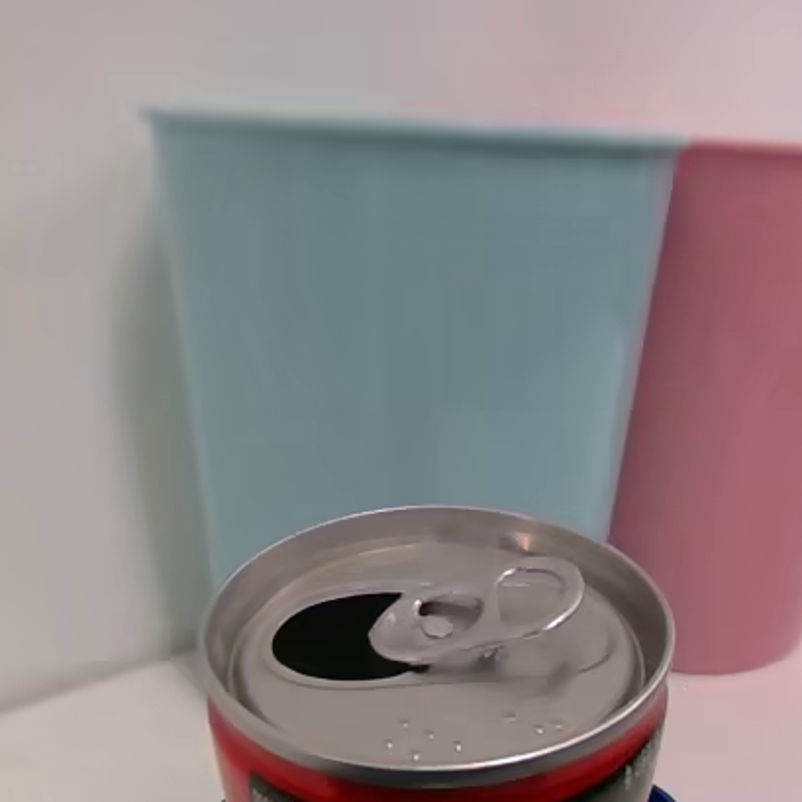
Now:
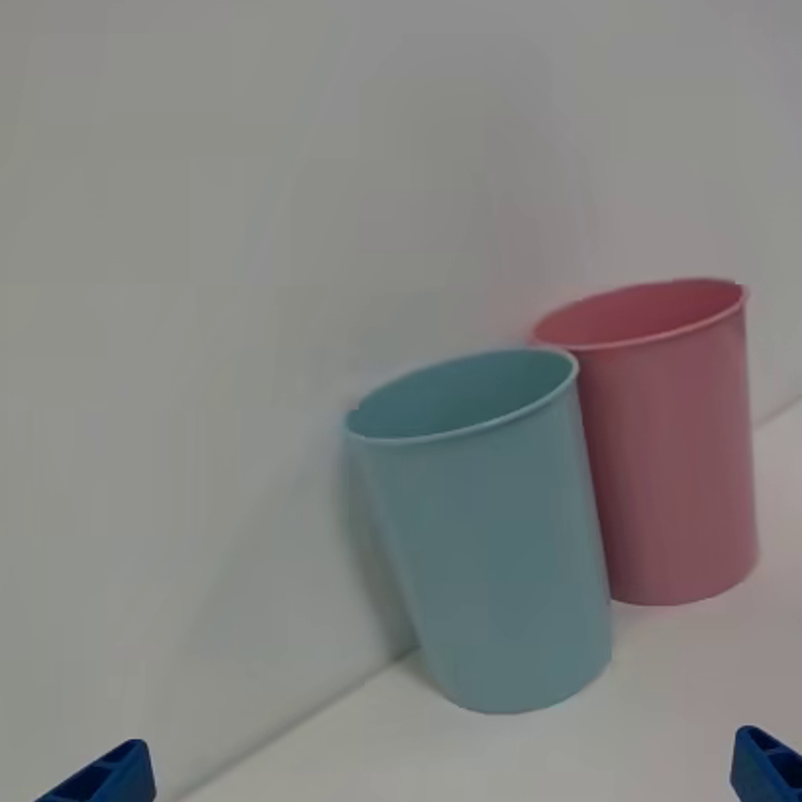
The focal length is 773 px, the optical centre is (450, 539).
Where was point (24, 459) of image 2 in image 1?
out of view
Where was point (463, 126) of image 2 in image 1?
out of view
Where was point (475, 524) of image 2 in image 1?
[396, 388]
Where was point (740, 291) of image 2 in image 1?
out of view
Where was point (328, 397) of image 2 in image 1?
[153, 70]
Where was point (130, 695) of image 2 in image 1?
out of view
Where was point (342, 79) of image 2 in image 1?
out of view
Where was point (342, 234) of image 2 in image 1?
out of view
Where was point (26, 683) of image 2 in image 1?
out of view
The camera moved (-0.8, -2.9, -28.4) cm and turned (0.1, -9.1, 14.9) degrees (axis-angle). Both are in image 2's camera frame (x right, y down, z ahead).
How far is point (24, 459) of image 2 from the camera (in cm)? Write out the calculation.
In image 1: out of view, so can't triangulate
Estimated depth ≈ 45.7 cm
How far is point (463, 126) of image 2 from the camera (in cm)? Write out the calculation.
In image 1: out of view, so can't triangulate
Estimated depth ≈ 55.8 cm
